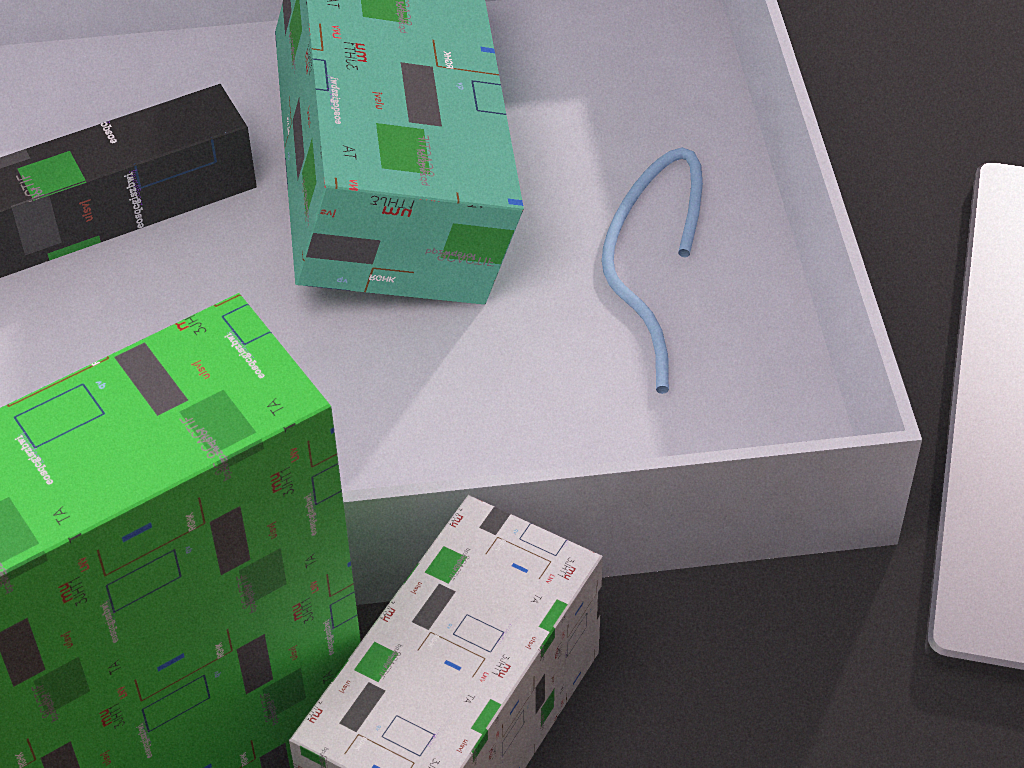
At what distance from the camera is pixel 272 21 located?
3.699 ft

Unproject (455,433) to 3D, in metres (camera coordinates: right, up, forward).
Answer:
(-0.026, -0.023, 0.937)

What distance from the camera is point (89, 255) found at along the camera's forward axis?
1012mm

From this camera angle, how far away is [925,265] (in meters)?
1.01

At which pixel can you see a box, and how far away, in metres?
(396, 147), 0.944 metres

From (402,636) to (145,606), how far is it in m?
0.13

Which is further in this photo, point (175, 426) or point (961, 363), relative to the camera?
point (961, 363)

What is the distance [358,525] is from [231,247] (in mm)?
234

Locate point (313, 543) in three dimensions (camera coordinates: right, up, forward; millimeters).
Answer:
(-71, -57, 722)

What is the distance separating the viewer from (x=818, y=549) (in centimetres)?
89.2

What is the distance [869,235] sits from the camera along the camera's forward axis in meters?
1.02

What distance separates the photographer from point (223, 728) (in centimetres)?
76.9

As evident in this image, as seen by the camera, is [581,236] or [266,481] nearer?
[266,481]

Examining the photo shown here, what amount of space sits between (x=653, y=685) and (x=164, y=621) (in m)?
0.24

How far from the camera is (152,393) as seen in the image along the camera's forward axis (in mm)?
678

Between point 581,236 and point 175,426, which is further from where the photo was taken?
point 581,236

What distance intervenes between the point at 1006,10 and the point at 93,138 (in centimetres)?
51.0

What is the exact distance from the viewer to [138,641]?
699 millimetres
